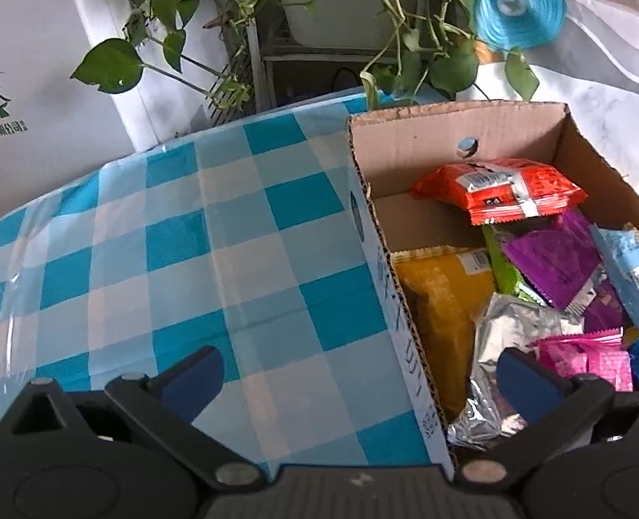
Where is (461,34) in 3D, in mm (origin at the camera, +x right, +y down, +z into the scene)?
(134, -220, 350)

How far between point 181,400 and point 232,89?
0.326 metres

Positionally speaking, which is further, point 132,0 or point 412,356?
point 132,0

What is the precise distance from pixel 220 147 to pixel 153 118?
0.100 m

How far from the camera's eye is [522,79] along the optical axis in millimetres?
388

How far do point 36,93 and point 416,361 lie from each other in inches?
17.73

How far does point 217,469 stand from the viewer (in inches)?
2.48

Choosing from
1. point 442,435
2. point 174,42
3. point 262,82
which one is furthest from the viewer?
point 262,82

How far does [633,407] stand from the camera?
0.232 ft

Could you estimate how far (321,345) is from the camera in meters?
0.269

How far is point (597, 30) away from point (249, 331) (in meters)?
0.444

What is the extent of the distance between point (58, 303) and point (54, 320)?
0.057 feet

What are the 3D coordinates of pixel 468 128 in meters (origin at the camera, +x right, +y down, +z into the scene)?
(0.109, -0.098, 0.288)

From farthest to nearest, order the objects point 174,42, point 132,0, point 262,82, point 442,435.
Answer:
1. point 262,82
2. point 174,42
3. point 132,0
4. point 442,435

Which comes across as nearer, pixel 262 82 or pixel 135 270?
pixel 135 270

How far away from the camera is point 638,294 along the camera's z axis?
0.605 feet

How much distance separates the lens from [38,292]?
0.316 meters

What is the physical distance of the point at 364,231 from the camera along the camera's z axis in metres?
0.277

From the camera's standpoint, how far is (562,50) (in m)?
0.355

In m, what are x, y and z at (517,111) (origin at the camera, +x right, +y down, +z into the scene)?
(0.150, -0.114, 0.283)

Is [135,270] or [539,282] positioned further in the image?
[135,270]

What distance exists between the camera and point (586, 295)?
0.206 metres

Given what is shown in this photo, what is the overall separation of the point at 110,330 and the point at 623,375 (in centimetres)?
33.1
